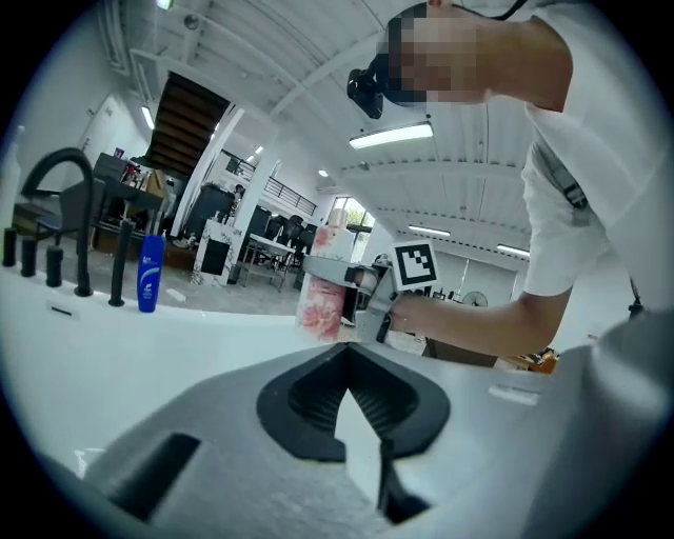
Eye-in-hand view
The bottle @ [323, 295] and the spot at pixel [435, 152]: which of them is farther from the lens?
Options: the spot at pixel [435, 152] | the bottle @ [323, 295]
the spot at pixel [435, 152]

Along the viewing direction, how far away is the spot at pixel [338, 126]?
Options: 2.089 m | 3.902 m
2.089 m

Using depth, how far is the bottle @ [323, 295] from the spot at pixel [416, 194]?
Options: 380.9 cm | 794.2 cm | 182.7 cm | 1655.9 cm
380.9 cm

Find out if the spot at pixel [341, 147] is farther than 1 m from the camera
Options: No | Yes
Yes

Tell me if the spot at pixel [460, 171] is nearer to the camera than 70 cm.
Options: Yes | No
No

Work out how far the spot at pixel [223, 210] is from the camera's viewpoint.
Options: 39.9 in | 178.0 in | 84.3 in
84.3 in

